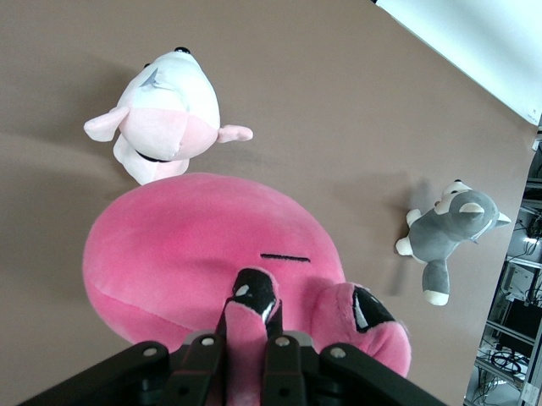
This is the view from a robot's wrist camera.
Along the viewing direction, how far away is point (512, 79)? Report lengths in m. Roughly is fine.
The depth is 0.90 metres.

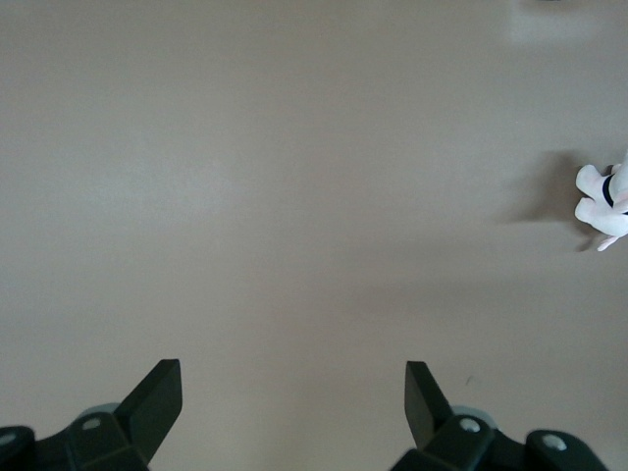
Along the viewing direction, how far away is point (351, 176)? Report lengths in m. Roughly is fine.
The depth is 0.63 metres.

